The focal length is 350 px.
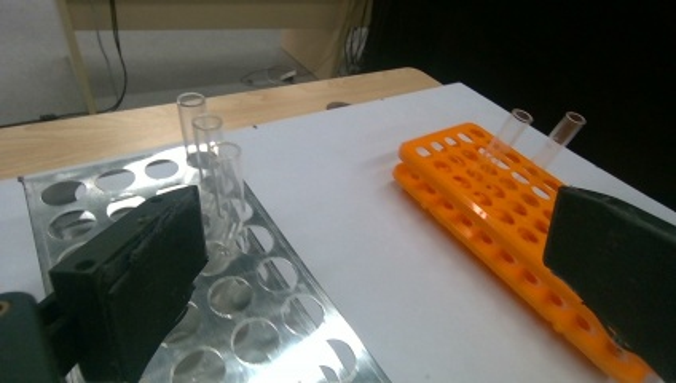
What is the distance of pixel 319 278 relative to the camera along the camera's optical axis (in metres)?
0.255

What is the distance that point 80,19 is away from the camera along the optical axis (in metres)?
1.178

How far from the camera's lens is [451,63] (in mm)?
1295

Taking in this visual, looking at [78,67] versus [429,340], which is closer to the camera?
[429,340]

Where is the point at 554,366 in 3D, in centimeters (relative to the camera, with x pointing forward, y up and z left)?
(24.4, -12.4, -15.4)

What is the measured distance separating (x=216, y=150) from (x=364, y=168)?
8.41 inches

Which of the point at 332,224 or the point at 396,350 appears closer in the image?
the point at 396,350

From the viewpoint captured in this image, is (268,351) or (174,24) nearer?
(268,351)

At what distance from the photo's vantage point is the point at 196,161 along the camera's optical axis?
0.679ft

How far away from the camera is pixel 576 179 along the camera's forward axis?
1.428 feet

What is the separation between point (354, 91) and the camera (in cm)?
53.8

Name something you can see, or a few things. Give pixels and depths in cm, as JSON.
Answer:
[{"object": "metal rack", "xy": [263, 319], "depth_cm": 14.8}]

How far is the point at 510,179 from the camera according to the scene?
318 millimetres

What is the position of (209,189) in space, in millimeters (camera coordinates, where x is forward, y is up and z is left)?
(190, 1, 70)

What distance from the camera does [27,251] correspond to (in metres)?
0.223

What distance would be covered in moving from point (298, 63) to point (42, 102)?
128.0cm

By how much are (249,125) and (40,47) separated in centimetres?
197.4

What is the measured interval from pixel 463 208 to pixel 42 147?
0.384 metres
